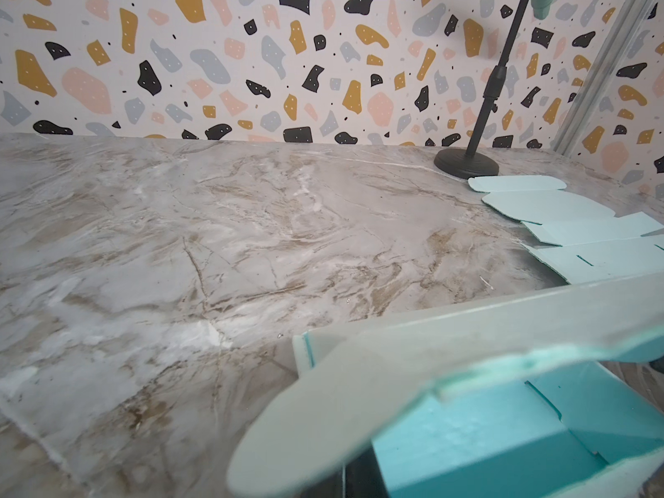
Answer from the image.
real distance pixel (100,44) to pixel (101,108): 0.09 m
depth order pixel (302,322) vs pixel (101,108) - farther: Pixel (101,108)
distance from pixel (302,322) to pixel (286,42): 0.47 m
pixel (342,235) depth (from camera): 0.32 m
